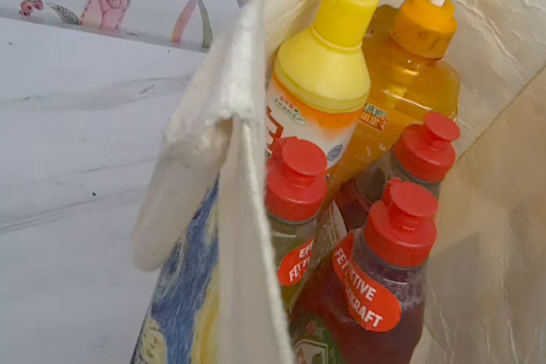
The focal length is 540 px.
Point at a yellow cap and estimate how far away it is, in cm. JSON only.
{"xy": [348, 7], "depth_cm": 25.9}
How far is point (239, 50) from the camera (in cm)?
11.2
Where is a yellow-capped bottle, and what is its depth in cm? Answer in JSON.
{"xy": [417, 84], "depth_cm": 32.0}
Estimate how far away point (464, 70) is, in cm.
34.7
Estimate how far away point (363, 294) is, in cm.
23.0
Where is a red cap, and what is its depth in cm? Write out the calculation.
Location: (294, 167)
Endpoints: (294, 222), (298, 138)
Span in the image = √((298 − 294)² + (222 − 138)²) = 84 px
Actual span ≈ 3.4 cm
Depth = focal length × actual span ÷ span in the image = 540 × 3.4 ÷ 84 = 21.9 cm
